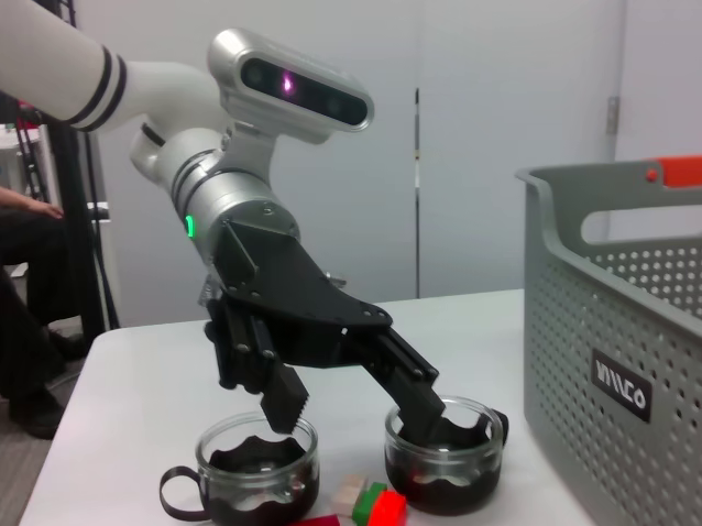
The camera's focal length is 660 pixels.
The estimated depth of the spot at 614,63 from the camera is 797 mm.
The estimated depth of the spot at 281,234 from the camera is 418 mm.
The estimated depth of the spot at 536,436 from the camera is 484 mm.
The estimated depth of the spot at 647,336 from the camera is 328 mm.
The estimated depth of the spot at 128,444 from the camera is 514 mm.
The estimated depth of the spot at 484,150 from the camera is 862 mm.
